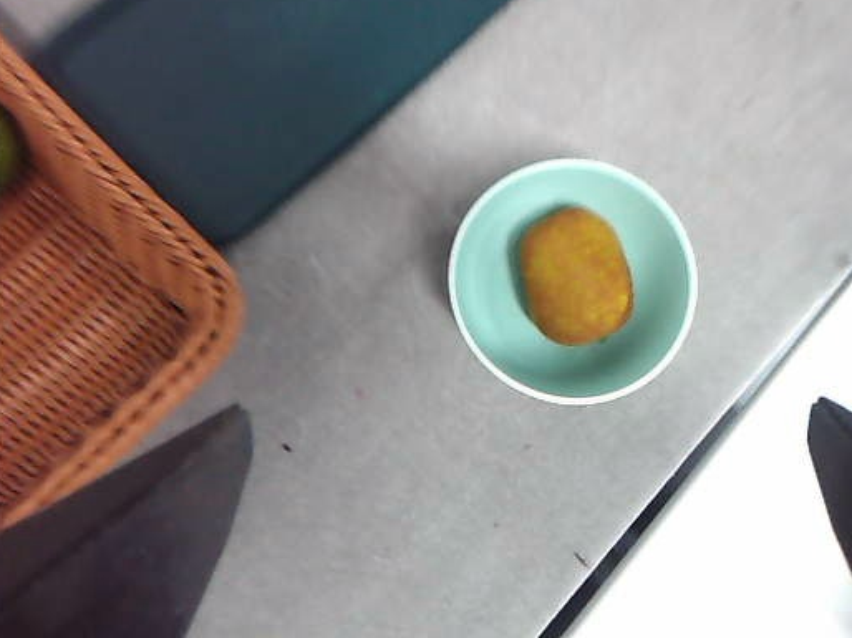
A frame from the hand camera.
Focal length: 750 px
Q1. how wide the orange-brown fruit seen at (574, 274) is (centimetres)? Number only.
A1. 5.4

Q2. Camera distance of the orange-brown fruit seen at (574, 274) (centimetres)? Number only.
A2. 37.3

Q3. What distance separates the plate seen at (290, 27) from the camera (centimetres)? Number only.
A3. 44.2

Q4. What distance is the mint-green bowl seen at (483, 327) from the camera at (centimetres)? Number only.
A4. 39.4

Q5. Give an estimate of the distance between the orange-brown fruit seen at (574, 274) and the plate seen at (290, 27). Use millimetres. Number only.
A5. 226

